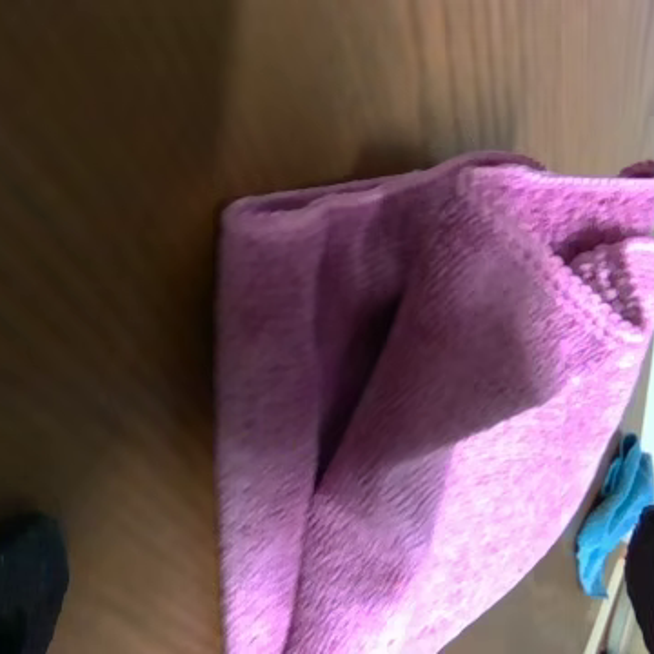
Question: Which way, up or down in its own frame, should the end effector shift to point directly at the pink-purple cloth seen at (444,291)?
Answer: up

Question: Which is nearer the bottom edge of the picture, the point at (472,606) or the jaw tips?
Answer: the point at (472,606)

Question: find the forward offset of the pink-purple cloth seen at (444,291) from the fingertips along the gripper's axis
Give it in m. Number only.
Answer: 0.031

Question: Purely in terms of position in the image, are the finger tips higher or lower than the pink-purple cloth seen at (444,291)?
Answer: lower

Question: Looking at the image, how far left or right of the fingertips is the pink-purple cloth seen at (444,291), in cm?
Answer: right 2.1

